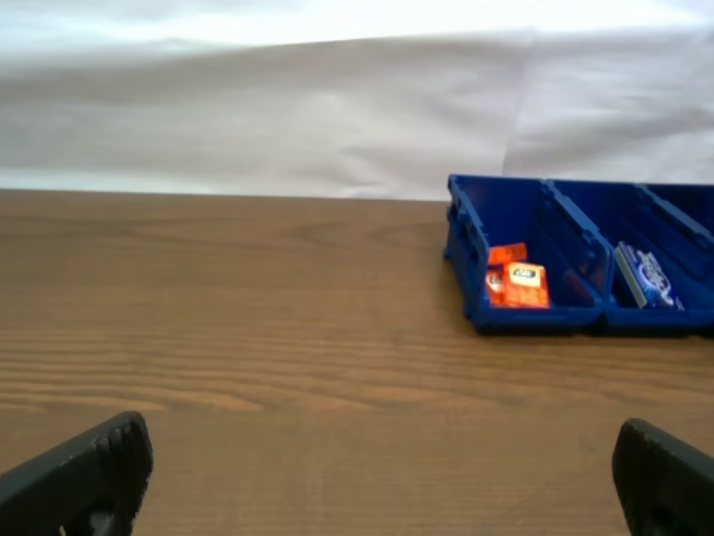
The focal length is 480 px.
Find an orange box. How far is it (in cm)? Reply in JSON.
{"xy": [525, 276], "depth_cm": 41.4}
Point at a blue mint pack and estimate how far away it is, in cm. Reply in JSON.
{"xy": [647, 282], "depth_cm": 40.9}
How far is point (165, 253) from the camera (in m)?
0.48
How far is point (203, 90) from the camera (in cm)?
54.4
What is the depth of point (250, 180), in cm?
60.3
